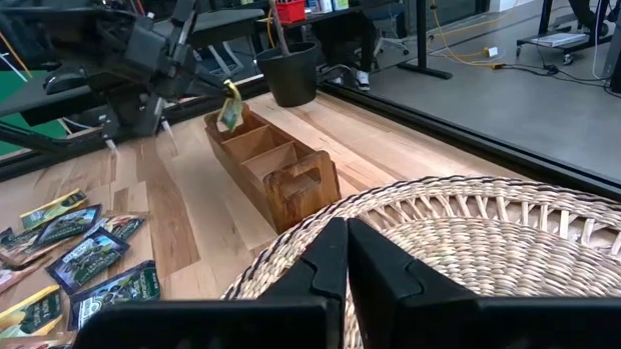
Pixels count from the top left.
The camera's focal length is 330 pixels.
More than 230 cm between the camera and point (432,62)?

Yes

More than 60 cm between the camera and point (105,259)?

No

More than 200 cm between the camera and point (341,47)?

Yes

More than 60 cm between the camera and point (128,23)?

No

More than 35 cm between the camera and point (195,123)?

Yes

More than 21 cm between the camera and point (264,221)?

Yes

